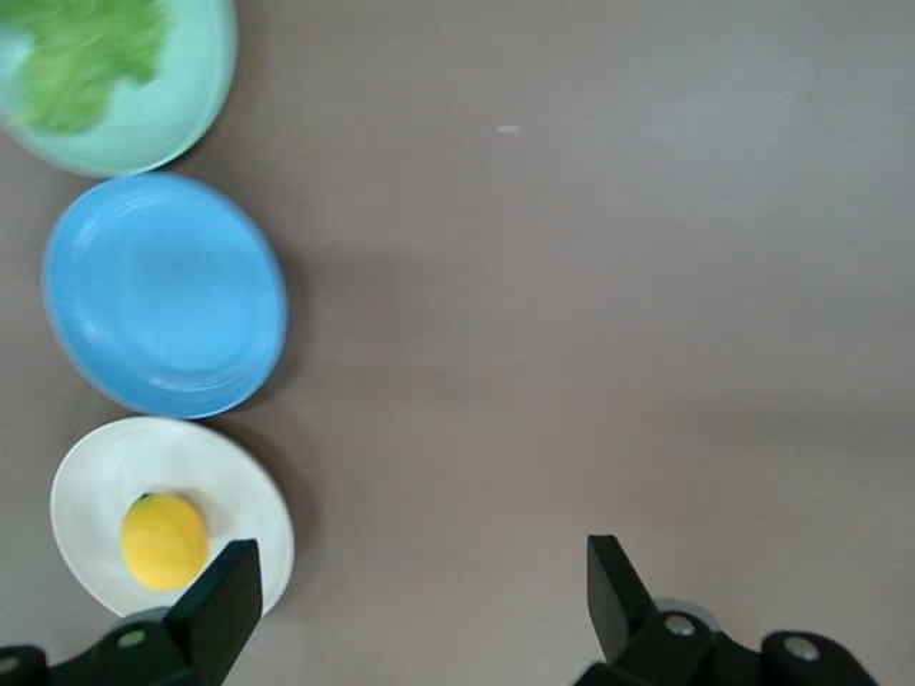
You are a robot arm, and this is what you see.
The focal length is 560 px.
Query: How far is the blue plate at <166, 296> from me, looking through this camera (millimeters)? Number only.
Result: 458
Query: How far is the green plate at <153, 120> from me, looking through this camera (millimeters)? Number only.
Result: 421
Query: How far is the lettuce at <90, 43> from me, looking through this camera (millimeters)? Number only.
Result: 406
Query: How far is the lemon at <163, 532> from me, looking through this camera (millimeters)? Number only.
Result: 456
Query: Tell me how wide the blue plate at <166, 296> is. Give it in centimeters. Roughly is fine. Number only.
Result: 20
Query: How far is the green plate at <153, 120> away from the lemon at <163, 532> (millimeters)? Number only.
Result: 330
